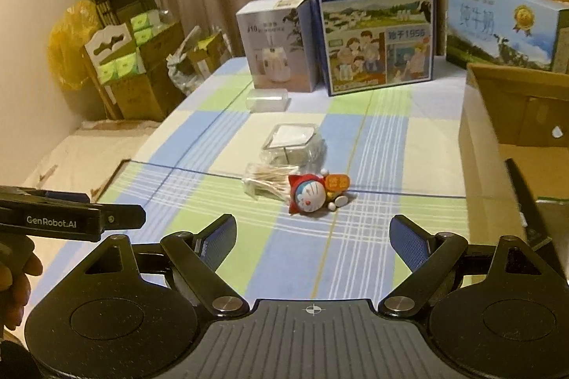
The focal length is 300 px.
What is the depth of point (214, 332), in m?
0.047
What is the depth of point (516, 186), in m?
0.217
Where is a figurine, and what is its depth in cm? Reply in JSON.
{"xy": [310, 191], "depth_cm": 32.6}
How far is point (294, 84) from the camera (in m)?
0.575
